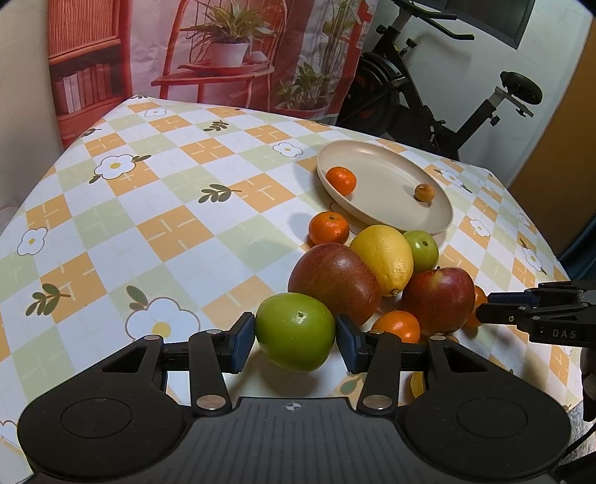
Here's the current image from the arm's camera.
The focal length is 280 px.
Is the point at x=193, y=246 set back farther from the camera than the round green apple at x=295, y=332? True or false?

true

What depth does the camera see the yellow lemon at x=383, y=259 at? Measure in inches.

8.6 in

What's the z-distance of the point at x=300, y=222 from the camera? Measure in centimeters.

29.3 cm

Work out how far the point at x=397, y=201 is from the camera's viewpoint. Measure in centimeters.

36.1 cm

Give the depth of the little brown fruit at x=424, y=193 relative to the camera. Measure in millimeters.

364 mm

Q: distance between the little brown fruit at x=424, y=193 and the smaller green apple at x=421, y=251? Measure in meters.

0.151 m

